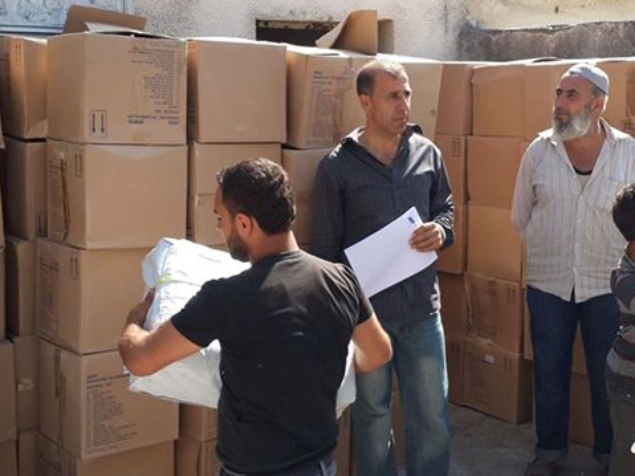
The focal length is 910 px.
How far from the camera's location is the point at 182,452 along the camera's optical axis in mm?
3392

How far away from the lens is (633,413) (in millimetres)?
2850

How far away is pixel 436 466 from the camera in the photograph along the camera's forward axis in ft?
11.1

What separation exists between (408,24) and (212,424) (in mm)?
3498

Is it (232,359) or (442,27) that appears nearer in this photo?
(232,359)

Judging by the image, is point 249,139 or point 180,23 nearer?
point 249,139

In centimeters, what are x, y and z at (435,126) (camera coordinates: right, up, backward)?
(54, 51, -414)

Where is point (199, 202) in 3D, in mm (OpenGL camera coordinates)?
(-409, 125, -3177)

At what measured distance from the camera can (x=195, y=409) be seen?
10.8 ft

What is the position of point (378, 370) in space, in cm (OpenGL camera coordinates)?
(22, -47, -323)

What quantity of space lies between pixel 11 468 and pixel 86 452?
408mm

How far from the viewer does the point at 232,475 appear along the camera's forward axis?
213 centimetres

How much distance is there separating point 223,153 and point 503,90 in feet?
4.87

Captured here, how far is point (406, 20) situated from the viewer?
19.5 ft

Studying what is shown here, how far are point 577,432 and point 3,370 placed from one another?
2.49 meters

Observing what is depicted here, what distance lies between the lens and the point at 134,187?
119 inches

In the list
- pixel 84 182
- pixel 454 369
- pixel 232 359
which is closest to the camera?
pixel 232 359

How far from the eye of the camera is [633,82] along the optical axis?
375 cm

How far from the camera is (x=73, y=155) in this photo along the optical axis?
299 centimetres

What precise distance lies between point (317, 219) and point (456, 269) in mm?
1314

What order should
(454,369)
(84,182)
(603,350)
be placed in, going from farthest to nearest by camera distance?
(454,369) → (603,350) → (84,182)

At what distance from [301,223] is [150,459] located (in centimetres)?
101

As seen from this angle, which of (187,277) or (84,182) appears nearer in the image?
(187,277)
